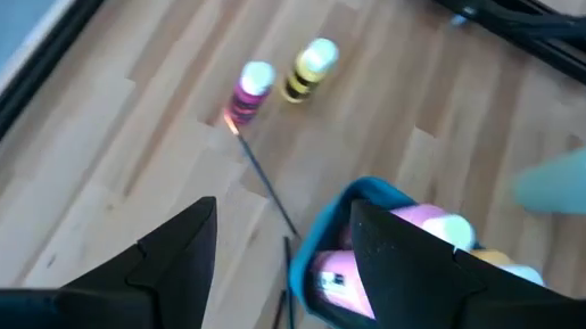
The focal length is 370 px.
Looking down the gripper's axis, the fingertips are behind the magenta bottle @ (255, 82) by 0.24 meters.
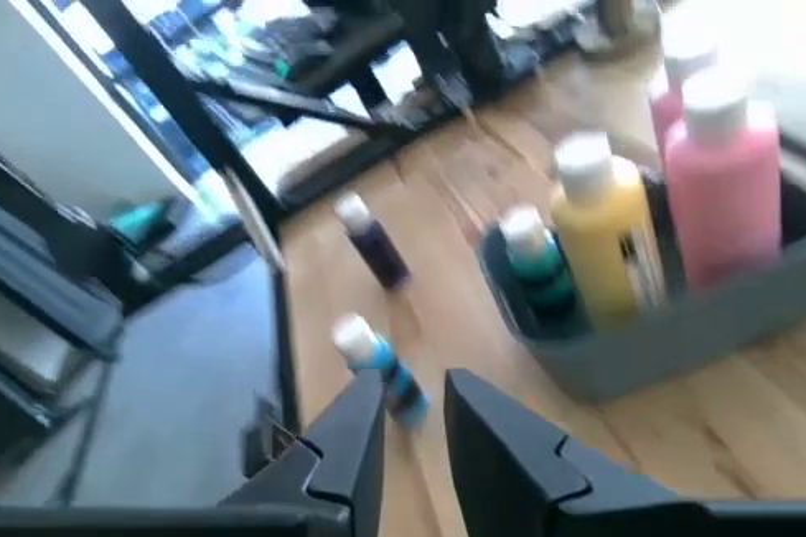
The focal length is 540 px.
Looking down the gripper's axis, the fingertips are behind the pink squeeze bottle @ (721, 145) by 0.17 meters.
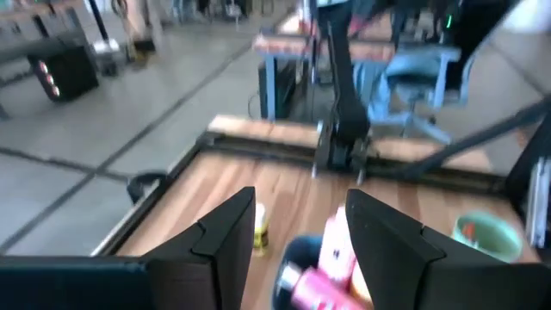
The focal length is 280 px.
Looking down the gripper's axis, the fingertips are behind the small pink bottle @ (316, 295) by 0.18 meters.
